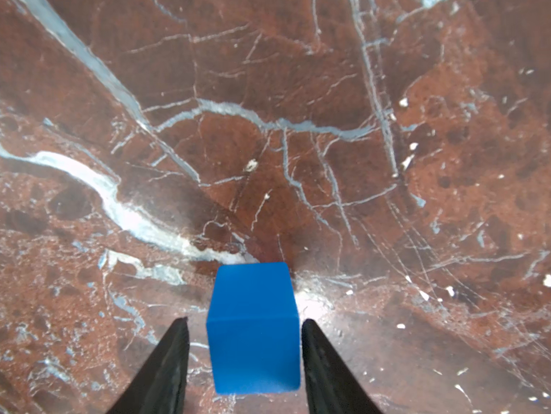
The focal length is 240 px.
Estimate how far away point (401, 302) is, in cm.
10.9
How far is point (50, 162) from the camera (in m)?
0.094
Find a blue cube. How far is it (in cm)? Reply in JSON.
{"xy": [252, 325], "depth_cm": 8.0}
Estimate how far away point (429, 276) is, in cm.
10.6
